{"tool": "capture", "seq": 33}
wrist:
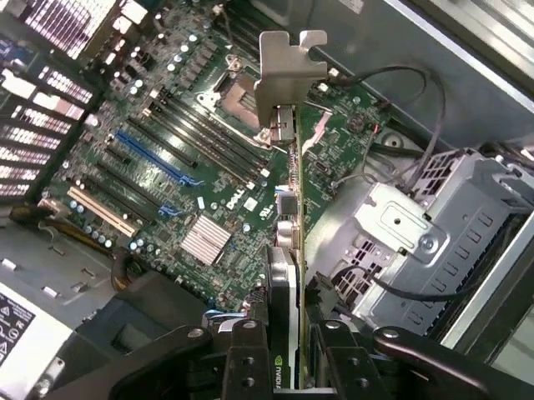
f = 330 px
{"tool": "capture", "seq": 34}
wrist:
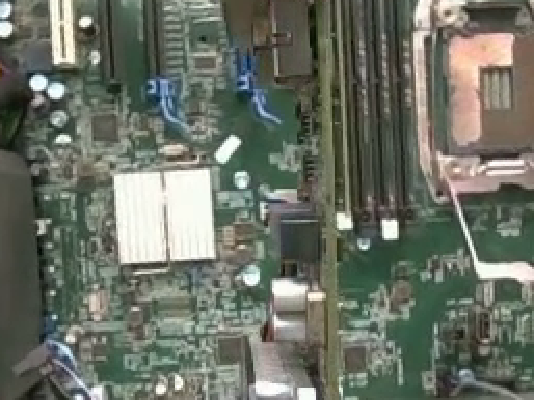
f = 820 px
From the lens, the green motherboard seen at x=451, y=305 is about 15.2 in away.
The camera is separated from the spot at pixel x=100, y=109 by 14.8 in.
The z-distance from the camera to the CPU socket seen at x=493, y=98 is 15.2 in.
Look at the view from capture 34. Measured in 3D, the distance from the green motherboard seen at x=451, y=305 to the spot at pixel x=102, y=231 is 6.6 in.
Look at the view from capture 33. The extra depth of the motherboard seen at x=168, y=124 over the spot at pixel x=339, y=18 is 2.8 in.
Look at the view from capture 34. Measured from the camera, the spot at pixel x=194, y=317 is 14.9 in away.
